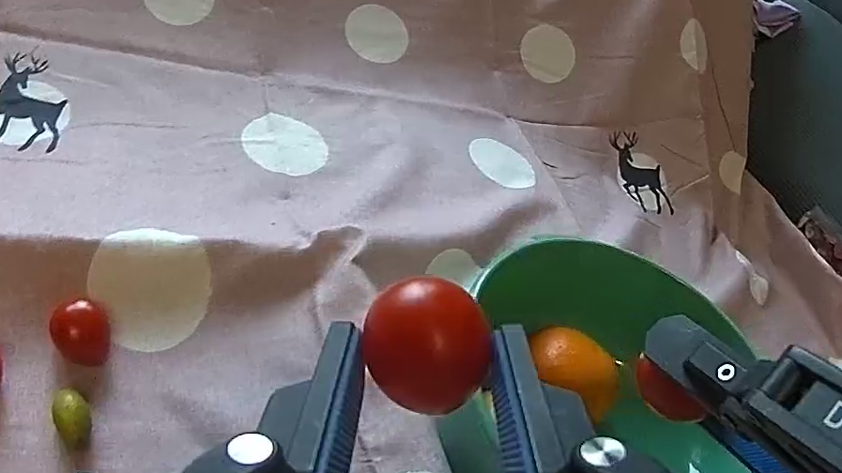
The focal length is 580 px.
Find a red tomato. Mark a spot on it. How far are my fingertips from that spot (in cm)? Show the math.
Where the fingertips would meet: pixel (433, 347), depth: about 13.1 cm
Red tomato: pixel (424, 343), depth: about 10.9 cm
Forward = object depth - fingertip depth = 10.9 - 13.1 = -2.2 cm
Right of the fingertips: about -0.2 cm
Down from the fingertips: about -0.6 cm
Distance = sqrt(forward^2 + right^2 + down^2) = sqrt((-2.2)^2 + (-0.2)^2 + (-0.6)^2) = 2.3 cm
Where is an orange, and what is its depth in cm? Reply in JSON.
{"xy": [571, 360], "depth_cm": 28.9}
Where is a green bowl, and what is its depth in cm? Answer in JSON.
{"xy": [607, 293], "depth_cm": 34.1}
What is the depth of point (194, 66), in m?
0.430
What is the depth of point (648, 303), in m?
0.341
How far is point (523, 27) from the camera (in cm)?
62.0
